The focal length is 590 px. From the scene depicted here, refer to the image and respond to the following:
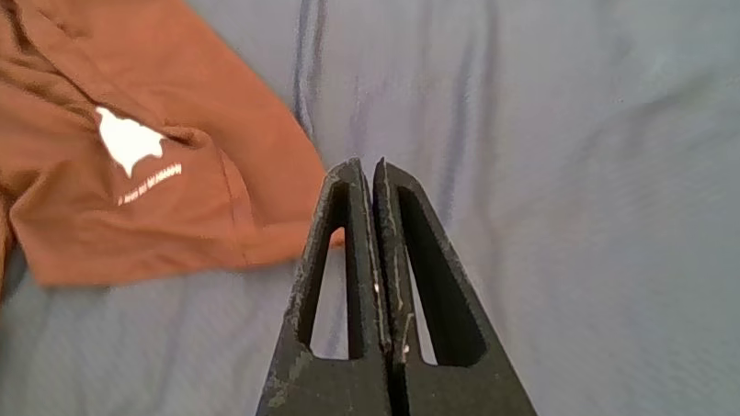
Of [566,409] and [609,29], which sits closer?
[566,409]

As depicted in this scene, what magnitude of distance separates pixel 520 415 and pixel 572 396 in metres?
0.359

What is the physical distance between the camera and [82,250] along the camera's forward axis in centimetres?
44.0

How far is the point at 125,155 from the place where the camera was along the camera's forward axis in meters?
0.459

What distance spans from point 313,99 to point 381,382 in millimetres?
467

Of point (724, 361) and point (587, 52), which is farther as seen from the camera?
point (587, 52)

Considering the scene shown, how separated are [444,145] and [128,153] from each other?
0.256 meters

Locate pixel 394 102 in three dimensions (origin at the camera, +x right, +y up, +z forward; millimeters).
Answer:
(19, 92, 523)

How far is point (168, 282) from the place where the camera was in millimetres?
442

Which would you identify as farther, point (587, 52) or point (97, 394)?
point (587, 52)

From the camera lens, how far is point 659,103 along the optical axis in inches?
20.06

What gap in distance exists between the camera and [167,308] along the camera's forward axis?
0.433 metres

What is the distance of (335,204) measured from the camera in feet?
0.372

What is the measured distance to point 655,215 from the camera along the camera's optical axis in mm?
462

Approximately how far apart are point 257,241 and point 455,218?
150mm

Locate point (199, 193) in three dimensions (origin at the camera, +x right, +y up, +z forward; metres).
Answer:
(-0.131, 0.011, 0.443)

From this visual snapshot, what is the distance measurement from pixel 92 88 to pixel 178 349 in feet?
0.821

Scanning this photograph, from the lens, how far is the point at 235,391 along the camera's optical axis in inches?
16.02

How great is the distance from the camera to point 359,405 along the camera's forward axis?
0.078 metres

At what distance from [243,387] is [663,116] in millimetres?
394

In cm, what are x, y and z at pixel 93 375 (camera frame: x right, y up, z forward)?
(-20.1, -12.1, 41.3)
